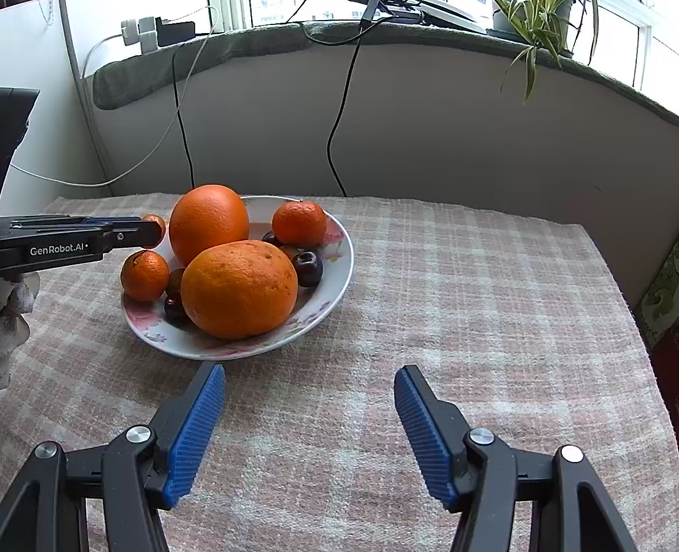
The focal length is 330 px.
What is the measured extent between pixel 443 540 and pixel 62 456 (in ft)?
0.548

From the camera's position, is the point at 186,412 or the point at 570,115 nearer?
the point at 186,412

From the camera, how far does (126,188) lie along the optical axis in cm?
55.4

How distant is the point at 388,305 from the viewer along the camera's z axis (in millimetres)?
248

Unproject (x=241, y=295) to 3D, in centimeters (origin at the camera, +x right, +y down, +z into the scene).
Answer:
(-5.3, 1.1, 17.5)

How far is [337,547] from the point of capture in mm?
123

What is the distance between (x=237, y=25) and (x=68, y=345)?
47.54 inches

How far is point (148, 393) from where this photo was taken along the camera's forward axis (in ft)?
0.604

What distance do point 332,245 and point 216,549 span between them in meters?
0.220

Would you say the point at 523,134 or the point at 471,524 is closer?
the point at 471,524

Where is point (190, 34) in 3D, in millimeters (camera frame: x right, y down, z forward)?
(-234, -405, 405)

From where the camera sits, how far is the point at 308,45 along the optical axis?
0.360 meters

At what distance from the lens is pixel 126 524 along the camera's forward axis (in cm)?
3.9

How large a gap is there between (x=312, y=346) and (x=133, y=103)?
517mm

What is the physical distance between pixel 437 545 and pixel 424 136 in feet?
1.456

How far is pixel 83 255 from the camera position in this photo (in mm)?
140

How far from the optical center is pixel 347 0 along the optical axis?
0.368 metres

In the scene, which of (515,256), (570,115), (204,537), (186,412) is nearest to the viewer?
(186,412)

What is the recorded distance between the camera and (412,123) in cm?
41.0

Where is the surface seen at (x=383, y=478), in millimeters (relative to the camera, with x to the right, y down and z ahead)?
(26, 105, 151)

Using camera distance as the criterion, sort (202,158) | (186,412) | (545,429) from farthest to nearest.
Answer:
(202,158) > (545,429) > (186,412)

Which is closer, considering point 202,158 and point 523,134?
point 523,134

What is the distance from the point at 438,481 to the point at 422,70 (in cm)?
43.8
